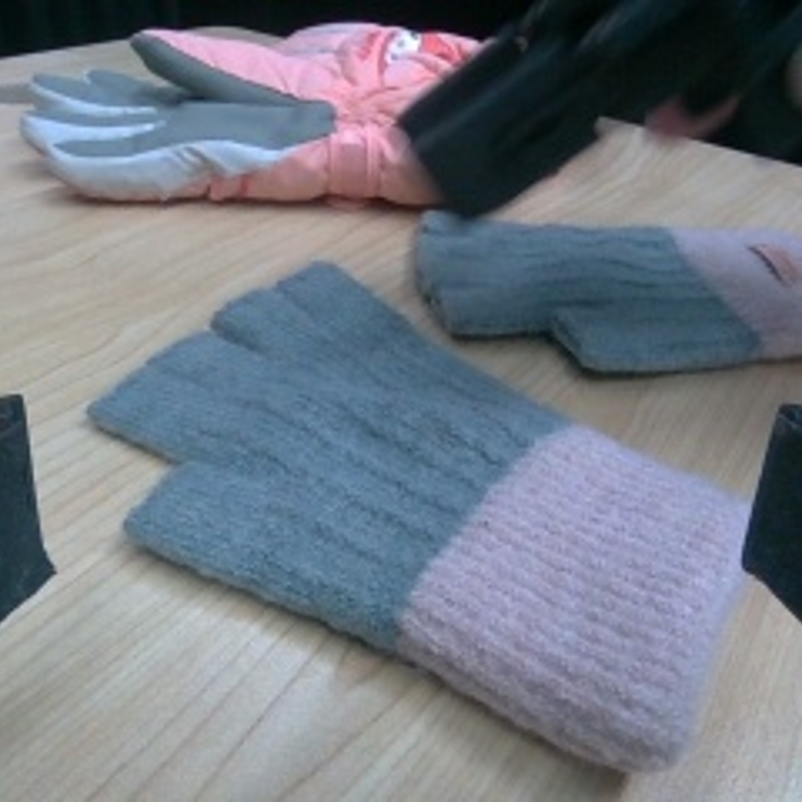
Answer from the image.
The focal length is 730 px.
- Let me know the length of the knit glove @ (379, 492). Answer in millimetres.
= 152
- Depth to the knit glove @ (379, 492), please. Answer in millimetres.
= 169
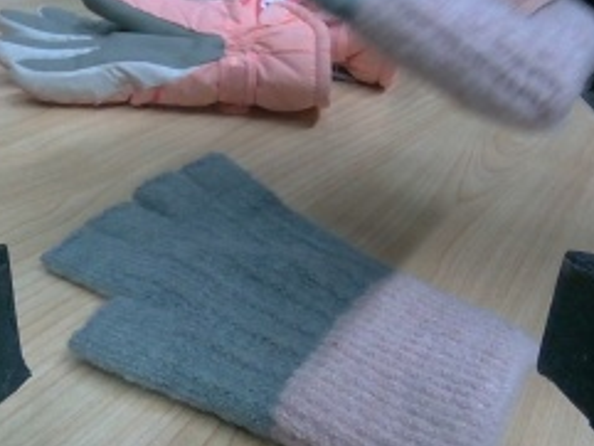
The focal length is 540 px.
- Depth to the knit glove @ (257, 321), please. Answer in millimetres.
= 170
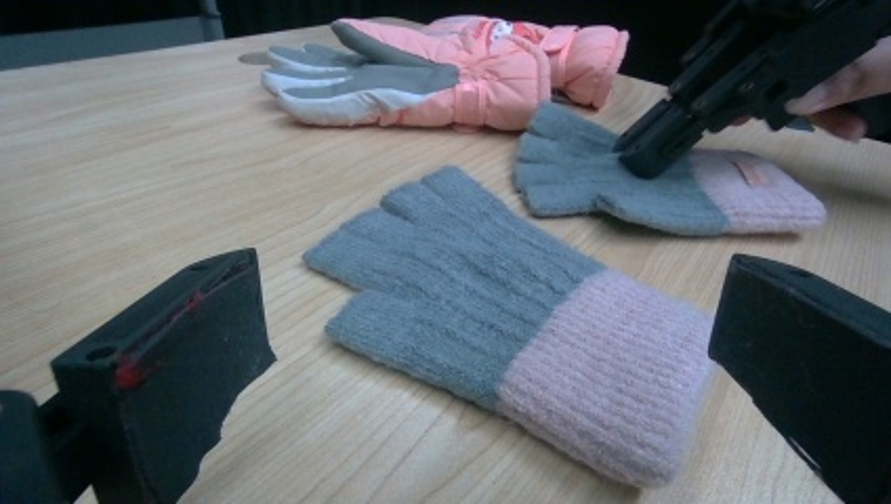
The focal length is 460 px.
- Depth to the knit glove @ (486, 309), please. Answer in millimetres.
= 170
